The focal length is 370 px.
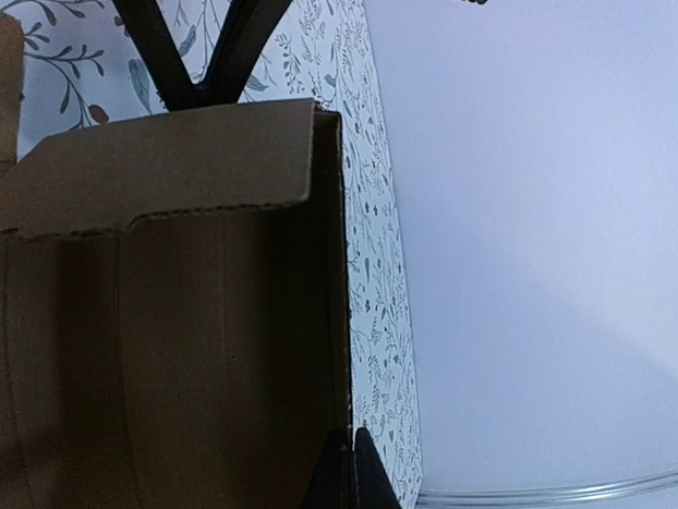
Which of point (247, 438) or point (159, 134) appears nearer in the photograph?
point (159, 134)

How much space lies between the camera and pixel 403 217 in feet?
2.14

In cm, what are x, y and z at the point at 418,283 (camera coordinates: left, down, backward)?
(-14.3, 5.3, -66.3)

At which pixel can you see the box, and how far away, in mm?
(191, 319), 137 mm

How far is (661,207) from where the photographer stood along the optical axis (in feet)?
1.57

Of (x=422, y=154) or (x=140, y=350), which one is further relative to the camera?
(x=422, y=154)

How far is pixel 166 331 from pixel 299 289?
0.187 feet

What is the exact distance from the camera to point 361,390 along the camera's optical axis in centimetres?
40.1

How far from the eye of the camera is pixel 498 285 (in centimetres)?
61.2

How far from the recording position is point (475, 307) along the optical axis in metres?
0.63

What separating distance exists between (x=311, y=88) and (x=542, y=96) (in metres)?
0.43

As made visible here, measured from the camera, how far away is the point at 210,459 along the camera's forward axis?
0.13 meters

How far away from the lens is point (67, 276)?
0.378 feet

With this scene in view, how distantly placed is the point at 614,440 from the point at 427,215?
2.055ft

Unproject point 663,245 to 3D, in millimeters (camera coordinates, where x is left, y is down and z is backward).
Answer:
(-577, -14, -486)

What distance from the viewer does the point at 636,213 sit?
500 mm

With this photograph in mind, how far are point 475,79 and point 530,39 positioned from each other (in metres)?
0.13

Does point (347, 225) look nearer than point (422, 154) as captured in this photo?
Yes
